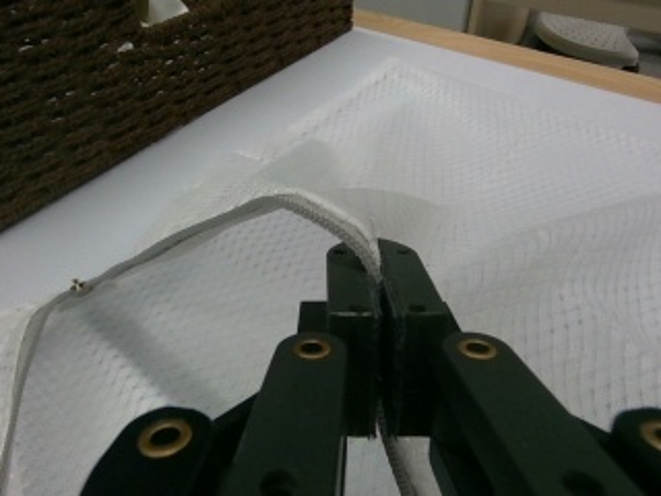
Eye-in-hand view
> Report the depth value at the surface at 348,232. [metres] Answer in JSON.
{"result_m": 0.108}
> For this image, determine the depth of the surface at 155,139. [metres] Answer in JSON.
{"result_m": 0.306}
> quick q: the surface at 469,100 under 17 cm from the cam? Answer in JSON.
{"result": false}
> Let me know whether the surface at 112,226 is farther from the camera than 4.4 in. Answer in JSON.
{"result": true}
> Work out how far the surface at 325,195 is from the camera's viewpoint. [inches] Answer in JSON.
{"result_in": 10.3}
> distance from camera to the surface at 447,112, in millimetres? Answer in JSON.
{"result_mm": 324}
